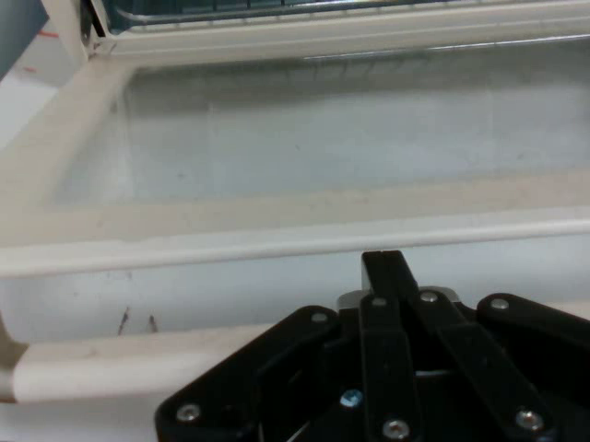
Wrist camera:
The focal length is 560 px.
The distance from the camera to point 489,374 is 10.6 centimetres.
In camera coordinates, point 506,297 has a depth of 14.7 centimetres.
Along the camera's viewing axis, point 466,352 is 11.4 centimetres out.
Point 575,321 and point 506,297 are 1.7 centimetres apart.
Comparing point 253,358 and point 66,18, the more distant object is point 66,18.
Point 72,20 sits 36.3 centimetres from the camera.
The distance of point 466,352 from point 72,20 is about 34.3 centimetres.
